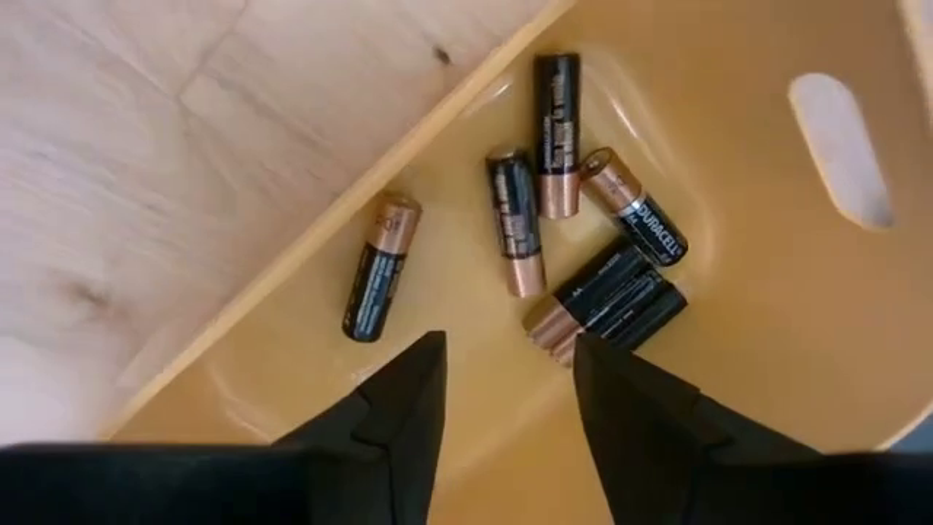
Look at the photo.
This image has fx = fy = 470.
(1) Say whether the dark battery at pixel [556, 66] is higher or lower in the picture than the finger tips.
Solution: In the picture, the dark battery at pixel [556, 66] appears higher than the finger tips.
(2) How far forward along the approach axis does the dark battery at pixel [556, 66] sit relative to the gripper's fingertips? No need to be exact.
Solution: Approximately 2 in.
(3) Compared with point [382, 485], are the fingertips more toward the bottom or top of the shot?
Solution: The fingertips are nearer the top of the shot than point [382, 485].
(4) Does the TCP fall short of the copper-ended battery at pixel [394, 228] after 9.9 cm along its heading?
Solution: no
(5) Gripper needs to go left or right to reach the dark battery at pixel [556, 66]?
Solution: Right, as far as I can tell.
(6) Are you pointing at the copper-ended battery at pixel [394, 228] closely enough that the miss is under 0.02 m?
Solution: no
